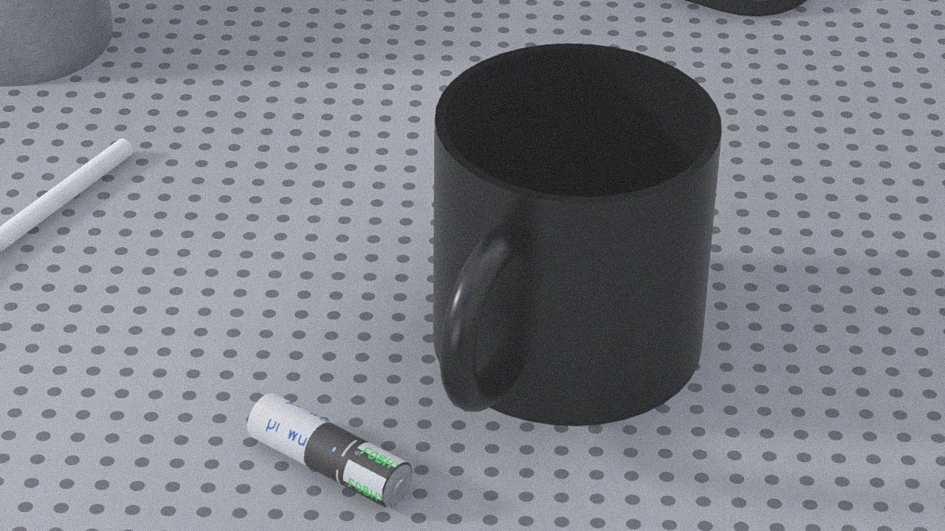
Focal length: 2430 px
Let me know the depth of the battery seen at (330, 450). [cm]
=> 68.8 cm
Let me know the depth of the mug seen at (571, 263). [cm]
=> 68.0 cm
Let me know the depth of the spot at pixel (23, 337). [cm]
=> 74.6 cm
Let me know the depth of the spot at pixel (700, 208). [cm]
=> 69.2 cm
